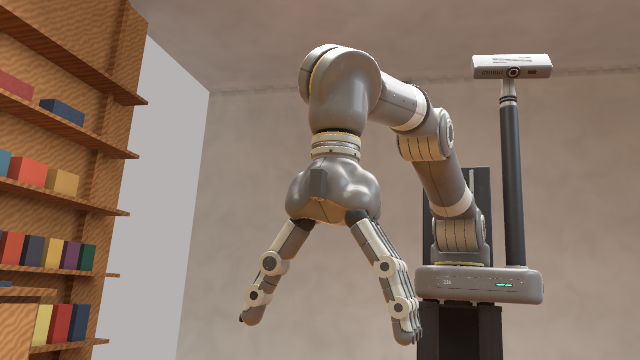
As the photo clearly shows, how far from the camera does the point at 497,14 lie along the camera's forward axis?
4.201m

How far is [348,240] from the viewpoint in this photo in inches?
207.17

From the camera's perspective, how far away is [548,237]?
475.4 centimetres

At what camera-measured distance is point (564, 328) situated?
177.52 inches

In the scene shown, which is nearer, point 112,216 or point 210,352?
point 112,216

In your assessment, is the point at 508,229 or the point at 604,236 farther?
the point at 604,236

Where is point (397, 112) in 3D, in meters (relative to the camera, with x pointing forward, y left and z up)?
(0.669, -0.116, 0.101)

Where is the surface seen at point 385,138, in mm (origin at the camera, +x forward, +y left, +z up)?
(5468, -800, 507)

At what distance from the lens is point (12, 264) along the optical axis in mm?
2768

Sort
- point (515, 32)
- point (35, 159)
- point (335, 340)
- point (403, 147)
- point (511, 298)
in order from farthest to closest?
1. point (335, 340)
2. point (515, 32)
3. point (35, 159)
4. point (511, 298)
5. point (403, 147)

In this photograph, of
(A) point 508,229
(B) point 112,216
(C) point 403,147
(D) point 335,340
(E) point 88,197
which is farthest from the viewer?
(D) point 335,340

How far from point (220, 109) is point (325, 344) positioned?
10.981ft

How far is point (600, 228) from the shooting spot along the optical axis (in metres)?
4.657

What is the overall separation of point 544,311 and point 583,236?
886 mm

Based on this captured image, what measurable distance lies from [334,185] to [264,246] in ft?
16.817

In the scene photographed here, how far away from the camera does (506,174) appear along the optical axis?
1290 millimetres

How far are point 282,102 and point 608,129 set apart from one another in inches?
150.46

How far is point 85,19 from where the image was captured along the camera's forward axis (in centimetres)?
360.8

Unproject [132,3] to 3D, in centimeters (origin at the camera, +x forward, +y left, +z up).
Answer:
(436.6, 182.8, 172.1)

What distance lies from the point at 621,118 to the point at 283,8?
3806 millimetres

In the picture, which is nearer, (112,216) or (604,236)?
(112,216)

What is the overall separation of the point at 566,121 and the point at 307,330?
12.296 feet

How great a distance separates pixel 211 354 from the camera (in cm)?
531.5
